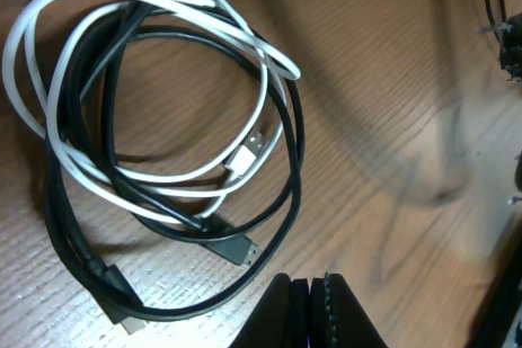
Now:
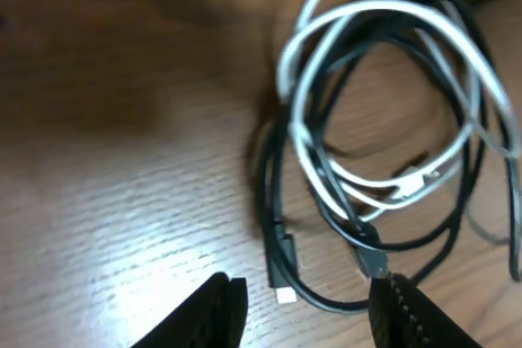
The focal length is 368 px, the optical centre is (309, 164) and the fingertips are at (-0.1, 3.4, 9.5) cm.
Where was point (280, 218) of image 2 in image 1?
[96, 253]
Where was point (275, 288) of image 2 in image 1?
[119, 324]
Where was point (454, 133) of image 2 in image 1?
[257, 95]
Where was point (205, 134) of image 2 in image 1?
out of view
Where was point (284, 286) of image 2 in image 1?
[124, 318]
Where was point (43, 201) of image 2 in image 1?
out of view
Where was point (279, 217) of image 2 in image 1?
[91, 254]
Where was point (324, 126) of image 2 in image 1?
[107, 147]
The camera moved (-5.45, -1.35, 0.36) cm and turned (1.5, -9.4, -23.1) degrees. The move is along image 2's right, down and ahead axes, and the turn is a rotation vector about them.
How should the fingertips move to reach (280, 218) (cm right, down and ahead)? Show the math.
Match in image 1: (96, 253)
Lens distortion: small
Without the rotation = (96, 253) rotated by (-1.5, 9.4, 23.1) degrees = (151, 183)
Shift in x = 151 - 280 = -129 px
Pixels from centre = 151 - 309 = -158 px
Depth = (focal length * move right - pixels from centre * move ahead) / shift = (368 * (-5.45) - (-158) * 0.36) / (-129) = (-2005.6 - (-56.88)) / (-129) = -1948.72 / (-129) = 15.1 cm
Right of the camera = (x - centre x) * depth / focal length = (280 - 309) * 15.1 / 368 = -1.2 cm
Down from the camera = (y - centre y) * depth / focal length = (218 - 164) * 15.1 / 368 = 2.2 cm
Offset = (right, down, depth) - fingertips = (-1.2, 2.2, 15.1) - (-0.1, 3.4, 9.5) = (-1.1, -1.2, 5.6) cm
Would the fingertips close on that exact spot? no
